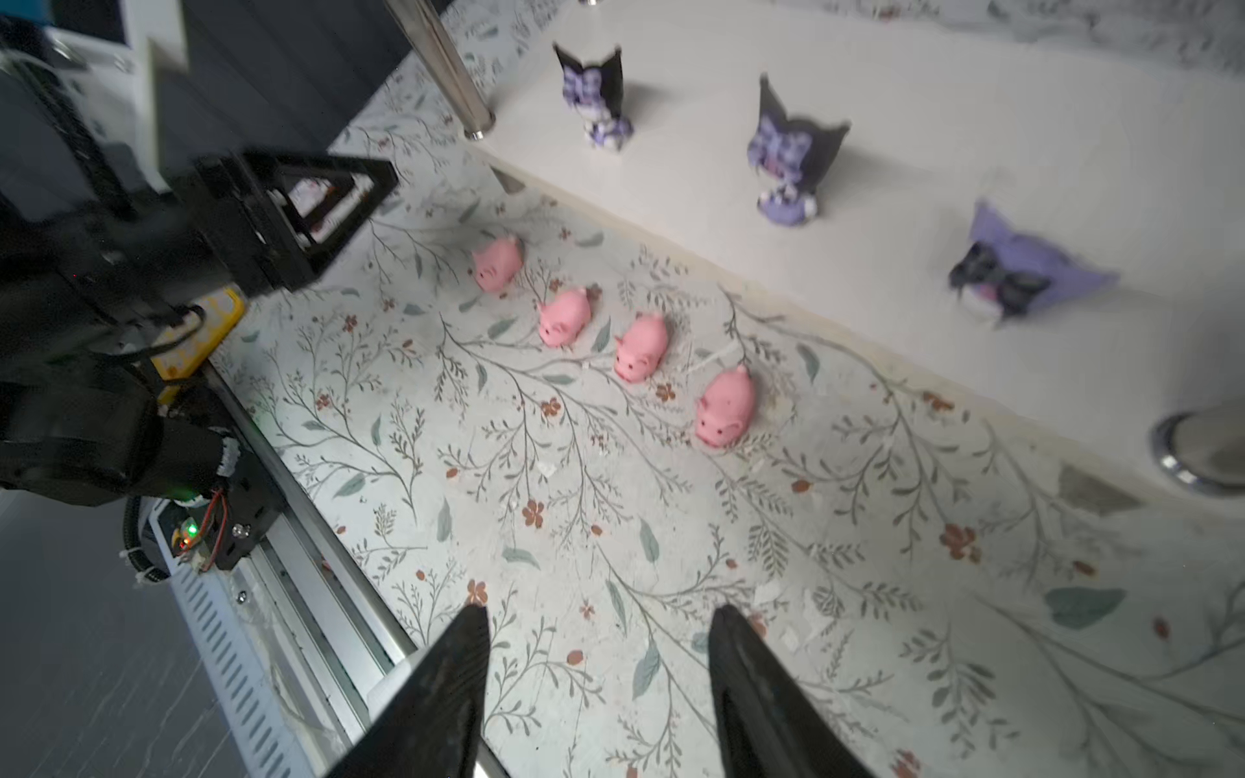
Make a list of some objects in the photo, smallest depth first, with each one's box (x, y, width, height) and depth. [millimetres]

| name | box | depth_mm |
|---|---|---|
| purple black cartoon figurine | [949, 201, 170, 123] | 174 |
| purple black cartoon figurine | [747, 75, 104, 151] | 204 |
| pink pig figurine | [696, 364, 60, 83] | 268 |
| purple black cartoon figurine | [554, 45, 79, 106] | 277 |
| pink pig figurine | [614, 313, 55, 70] | 300 |
| white shelf | [473, 0, 772, 473] | 318 |
| pink pig figurine | [538, 287, 53, 61] | 331 |
| pink pig figurine | [473, 235, 50, 58] | 373 |

